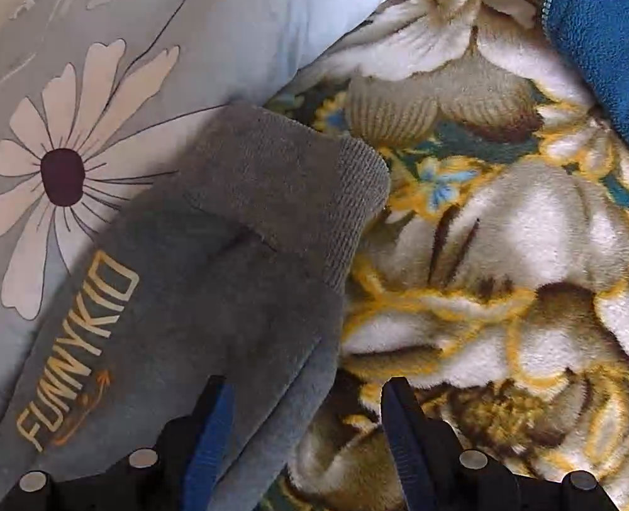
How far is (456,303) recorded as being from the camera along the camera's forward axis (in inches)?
5.74

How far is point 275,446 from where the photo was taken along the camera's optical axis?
14.0 cm

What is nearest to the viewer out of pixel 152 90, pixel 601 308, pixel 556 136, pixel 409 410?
pixel 409 410

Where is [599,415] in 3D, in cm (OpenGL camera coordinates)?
(11.2, -5.9, -11.1)

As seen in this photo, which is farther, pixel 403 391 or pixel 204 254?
pixel 204 254

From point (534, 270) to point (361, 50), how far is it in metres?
0.151

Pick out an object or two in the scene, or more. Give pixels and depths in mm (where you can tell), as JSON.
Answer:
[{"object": "ribbed cuff", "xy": [346, 198]}, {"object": "flower-patterned blanket", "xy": [517, 282], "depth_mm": 139}]

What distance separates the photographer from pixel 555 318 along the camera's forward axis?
130 millimetres

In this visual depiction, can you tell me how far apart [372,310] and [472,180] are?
0.237 feet

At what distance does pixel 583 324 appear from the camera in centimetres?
12.4

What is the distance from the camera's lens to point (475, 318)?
14.1cm

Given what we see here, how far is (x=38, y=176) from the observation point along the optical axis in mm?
187

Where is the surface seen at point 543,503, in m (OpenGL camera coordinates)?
(0.050, -0.052, -0.060)

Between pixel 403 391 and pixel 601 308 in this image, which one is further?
pixel 601 308

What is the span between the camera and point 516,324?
0.442 ft

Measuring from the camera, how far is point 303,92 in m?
0.205

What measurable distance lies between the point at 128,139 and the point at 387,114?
12.9 centimetres

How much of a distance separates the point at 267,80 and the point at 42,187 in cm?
14.2
